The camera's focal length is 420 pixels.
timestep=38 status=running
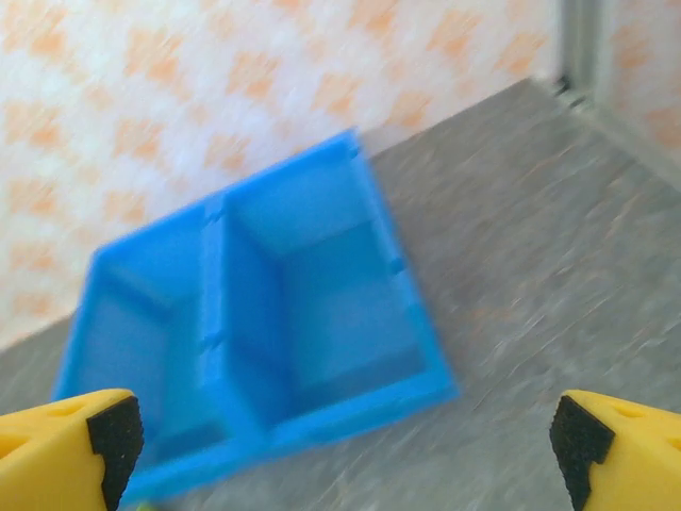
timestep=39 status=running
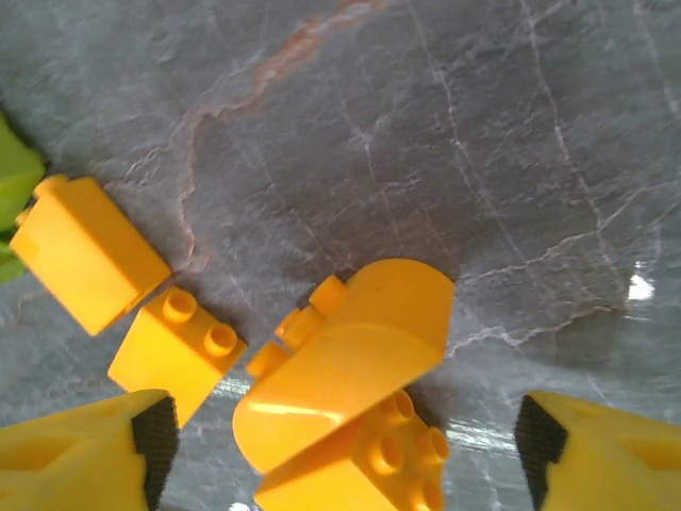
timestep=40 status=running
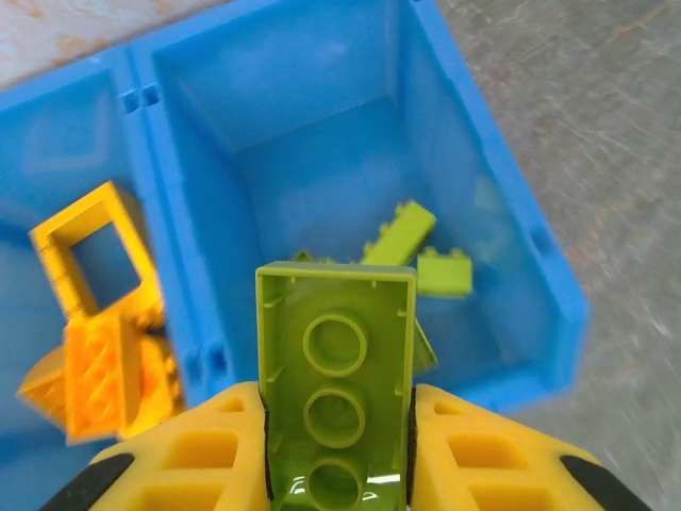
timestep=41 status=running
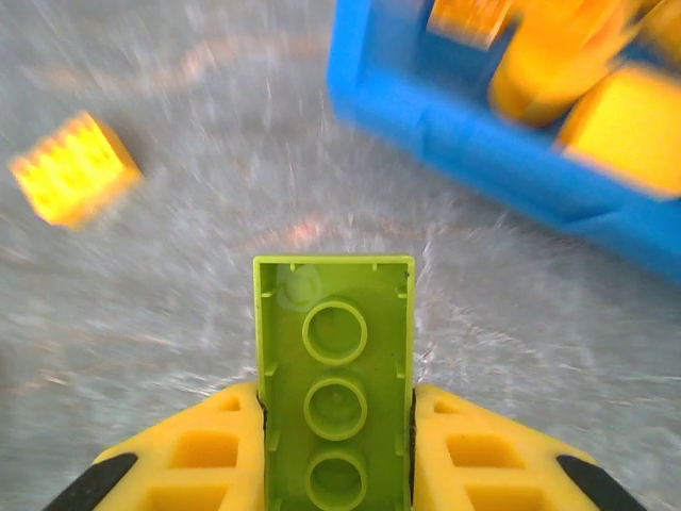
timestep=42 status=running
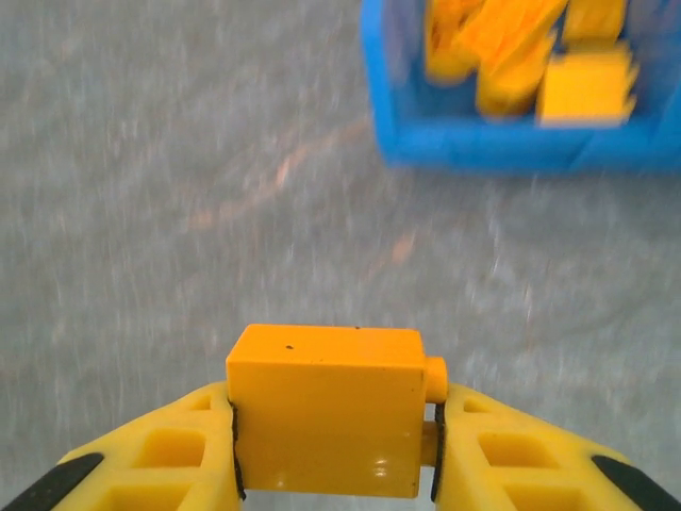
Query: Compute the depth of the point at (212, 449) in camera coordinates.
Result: Approx. 6.5 cm
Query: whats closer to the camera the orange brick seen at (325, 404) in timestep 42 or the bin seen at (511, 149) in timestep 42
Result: The orange brick
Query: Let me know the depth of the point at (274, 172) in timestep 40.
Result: Approx. 30.8 cm
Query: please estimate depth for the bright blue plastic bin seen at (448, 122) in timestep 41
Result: Approx. 14.9 cm
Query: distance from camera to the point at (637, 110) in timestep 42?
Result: Approx. 21.6 cm
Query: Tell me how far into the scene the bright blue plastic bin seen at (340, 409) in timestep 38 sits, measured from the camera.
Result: Approx. 29.8 cm
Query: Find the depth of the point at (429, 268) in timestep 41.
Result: Approx. 20.0 cm
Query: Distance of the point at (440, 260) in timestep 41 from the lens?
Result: Approx. 19.9 cm
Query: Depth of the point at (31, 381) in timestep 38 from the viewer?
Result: Approx. 52.8 cm
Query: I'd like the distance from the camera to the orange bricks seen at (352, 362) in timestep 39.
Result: Approx. 8.3 cm
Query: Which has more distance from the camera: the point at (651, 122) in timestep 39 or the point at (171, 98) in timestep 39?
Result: The point at (171, 98) in timestep 39
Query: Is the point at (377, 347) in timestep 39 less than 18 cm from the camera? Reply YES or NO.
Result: YES
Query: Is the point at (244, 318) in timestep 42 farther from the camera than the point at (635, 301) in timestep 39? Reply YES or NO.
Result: YES
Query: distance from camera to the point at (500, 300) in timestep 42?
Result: Approx. 26.1 cm
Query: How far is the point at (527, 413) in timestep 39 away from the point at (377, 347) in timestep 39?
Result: Approx. 3.8 cm
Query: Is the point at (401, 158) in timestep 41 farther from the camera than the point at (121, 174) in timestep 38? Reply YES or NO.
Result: NO
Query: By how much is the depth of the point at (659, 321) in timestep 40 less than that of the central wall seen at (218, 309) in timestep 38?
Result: 6.3 cm
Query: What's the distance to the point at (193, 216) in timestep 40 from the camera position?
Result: Approx. 19.1 cm
